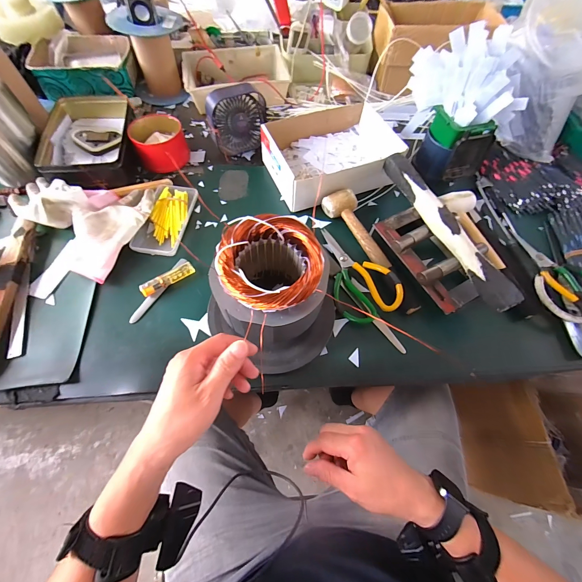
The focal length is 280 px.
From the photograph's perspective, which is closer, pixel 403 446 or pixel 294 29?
pixel 403 446

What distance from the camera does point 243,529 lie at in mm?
431

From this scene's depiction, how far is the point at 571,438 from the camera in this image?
958mm

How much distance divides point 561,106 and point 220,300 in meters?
0.715

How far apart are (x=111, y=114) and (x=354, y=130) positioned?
0.540 m

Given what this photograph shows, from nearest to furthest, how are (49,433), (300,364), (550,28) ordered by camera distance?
(300,364) → (550,28) → (49,433)

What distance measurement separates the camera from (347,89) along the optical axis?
2.336 ft

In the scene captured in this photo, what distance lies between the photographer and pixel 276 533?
0.431 m

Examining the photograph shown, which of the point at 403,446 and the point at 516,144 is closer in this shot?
the point at 403,446

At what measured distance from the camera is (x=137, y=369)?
0.401m

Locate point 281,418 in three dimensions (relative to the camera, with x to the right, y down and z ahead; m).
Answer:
(-0.036, 0.487, 1.083)

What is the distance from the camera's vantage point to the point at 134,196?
0.536 m

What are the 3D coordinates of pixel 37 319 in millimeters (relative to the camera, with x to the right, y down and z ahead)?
(-397, 44, 445)

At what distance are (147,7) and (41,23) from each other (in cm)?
34.2

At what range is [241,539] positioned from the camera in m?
0.423

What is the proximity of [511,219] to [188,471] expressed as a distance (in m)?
0.777

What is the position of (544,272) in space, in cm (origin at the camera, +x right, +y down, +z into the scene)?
(43.6, -3.3, 47.9)

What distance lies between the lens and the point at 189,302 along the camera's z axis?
46.4cm

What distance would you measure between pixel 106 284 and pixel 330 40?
2.518 ft

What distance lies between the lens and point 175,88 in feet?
2.417

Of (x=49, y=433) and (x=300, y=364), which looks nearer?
(x=300, y=364)

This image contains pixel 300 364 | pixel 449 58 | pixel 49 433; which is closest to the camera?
pixel 300 364

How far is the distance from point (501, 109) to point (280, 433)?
1.107 metres
